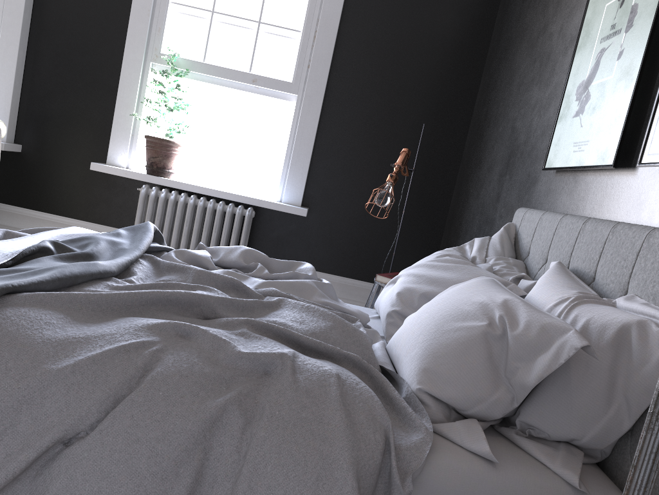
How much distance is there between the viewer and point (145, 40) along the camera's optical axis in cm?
512

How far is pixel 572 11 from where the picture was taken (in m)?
3.34

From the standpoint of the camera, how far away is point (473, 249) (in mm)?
2891

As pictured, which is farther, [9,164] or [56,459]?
[9,164]

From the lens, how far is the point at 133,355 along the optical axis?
5.07ft

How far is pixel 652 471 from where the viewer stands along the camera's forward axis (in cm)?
78

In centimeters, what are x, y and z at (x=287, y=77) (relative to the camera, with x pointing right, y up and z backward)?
(-39, 166, -522)

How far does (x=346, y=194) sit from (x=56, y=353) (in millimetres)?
4140

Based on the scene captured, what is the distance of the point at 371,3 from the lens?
5.21 meters

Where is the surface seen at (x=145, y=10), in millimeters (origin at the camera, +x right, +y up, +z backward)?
(-1645, 2212, -5091)

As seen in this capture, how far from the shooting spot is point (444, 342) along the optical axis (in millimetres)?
1760

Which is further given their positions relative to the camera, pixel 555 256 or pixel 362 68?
pixel 362 68

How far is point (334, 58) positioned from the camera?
5.28 meters

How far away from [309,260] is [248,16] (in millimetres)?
2295

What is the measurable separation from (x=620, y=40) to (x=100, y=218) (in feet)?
15.1

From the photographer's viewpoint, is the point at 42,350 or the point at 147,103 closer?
the point at 42,350

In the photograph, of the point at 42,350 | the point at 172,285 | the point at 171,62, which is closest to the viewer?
the point at 42,350

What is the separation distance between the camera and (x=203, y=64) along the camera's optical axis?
5.18 metres

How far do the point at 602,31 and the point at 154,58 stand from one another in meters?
3.86

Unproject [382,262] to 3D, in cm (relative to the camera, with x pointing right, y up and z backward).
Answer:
(52, -3, -554)

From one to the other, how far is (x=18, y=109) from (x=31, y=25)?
30.3 inches

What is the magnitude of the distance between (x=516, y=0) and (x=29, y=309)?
14.6ft

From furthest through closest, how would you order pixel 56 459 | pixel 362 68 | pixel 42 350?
pixel 362 68 → pixel 42 350 → pixel 56 459
